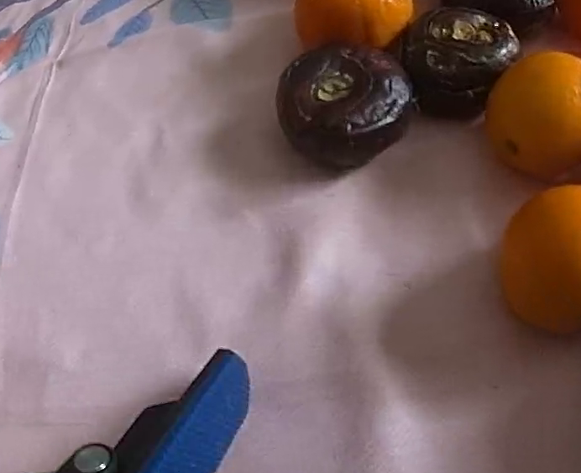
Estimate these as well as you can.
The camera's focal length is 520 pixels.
Point to the pink patterned tablecloth, then give the depth in m. If something is missing from the image, reply "not visible". (102, 199), 0.16 metres
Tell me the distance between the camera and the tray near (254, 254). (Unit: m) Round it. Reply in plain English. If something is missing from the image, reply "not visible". not visible
